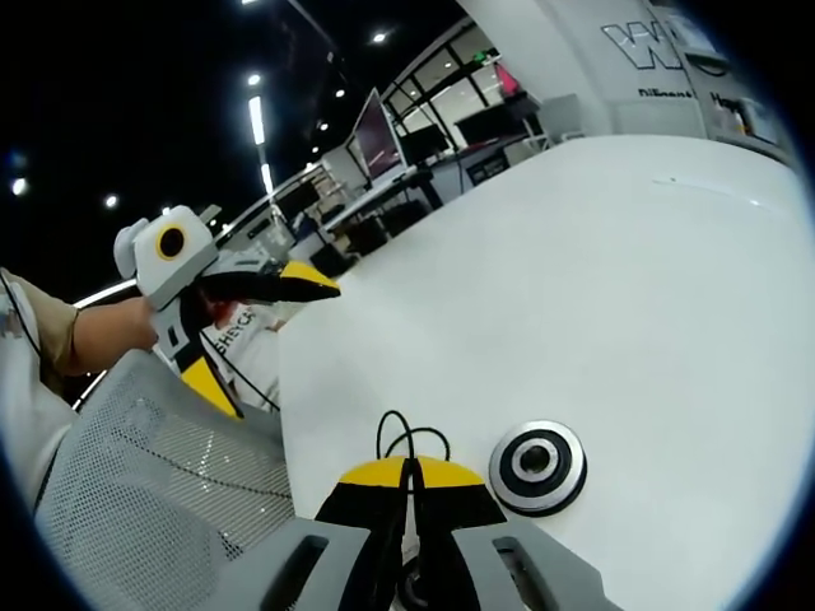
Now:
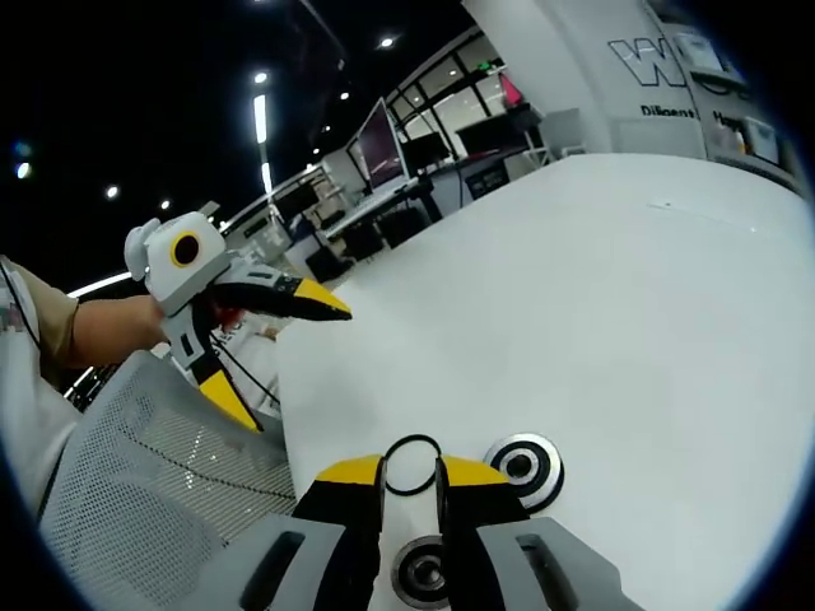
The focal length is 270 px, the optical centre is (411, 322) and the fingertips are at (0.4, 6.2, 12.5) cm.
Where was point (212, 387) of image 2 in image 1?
[193, 375]
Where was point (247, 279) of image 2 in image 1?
[234, 267]
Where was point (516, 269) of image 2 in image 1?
[520, 248]
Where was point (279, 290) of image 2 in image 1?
[265, 274]
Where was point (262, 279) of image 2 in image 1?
[249, 266]
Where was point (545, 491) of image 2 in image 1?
[567, 487]
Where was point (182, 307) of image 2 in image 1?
[170, 301]
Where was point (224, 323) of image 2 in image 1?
[218, 319]
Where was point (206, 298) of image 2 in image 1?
[195, 291]
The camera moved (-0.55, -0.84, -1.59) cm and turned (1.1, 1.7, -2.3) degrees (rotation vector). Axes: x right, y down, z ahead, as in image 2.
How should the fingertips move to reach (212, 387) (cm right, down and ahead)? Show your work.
Match in image 1: (193, 375)
Lens distortion: too large to triangulate
Depth by eye ≈ 13.4 cm
Right of the camera ≈ -12.7 cm
Down from the camera ≈ 4.1 cm
From the fingertips = (right, down, depth) - fingertips = (-12.7, 4.1, 13.4) - (0.4, 6.2, 12.5) = (-13.1, -2.1, 0.9) cm
Between the fingers? no
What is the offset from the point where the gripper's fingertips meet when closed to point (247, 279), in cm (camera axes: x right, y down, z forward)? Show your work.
Match in image 1: (234, 267)
Lens distortion: too large to triangulate
Depth by eye ≈ 19.1 cm
Right of the camera ≈ -13.5 cm
Down from the camera ≈ -3.6 cm
From the fingertips = (right, down, depth) - fingertips = (-13.5, -3.6, 19.1) - (0.4, 6.2, 12.5) = (-13.9, -9.8, 6.6) cm
Between the fingers? no
